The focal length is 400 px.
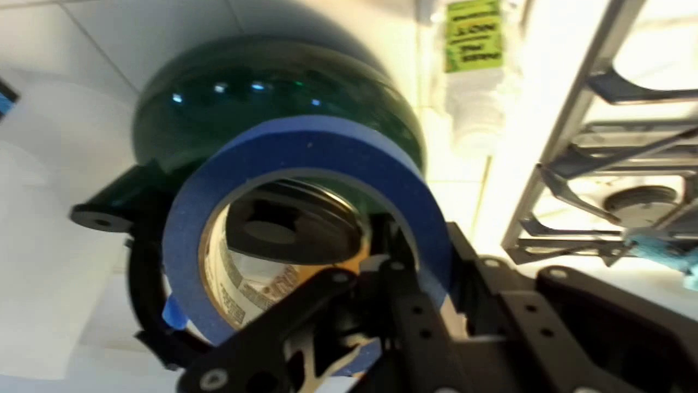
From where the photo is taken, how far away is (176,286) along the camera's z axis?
151 millimetres

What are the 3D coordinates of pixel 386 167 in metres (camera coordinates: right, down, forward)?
(0.011, -0.010, 0.128)

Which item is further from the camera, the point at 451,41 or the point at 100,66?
the point at 100,66

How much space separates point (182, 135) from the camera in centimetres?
23.9

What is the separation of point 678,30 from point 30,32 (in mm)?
433

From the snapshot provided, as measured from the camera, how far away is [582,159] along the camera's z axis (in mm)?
374

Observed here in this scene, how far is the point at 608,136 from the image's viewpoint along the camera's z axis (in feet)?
1.149

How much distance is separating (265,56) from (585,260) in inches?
20.96

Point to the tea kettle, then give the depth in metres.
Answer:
[262,79], 0.219 metres

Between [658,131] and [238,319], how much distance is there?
369 mm

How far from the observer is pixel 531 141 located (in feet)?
1.168

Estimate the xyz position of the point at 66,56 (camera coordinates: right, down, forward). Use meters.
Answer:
(-0.209, -0.104, 0.294)

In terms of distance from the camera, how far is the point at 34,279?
0.292 m

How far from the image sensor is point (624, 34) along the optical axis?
9.76 inches

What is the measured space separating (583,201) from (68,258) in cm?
49.6

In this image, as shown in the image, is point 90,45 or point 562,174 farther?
point 562,174

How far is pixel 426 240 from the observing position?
140 millimetres

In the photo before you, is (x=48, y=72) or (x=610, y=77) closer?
(x=610, y=77)
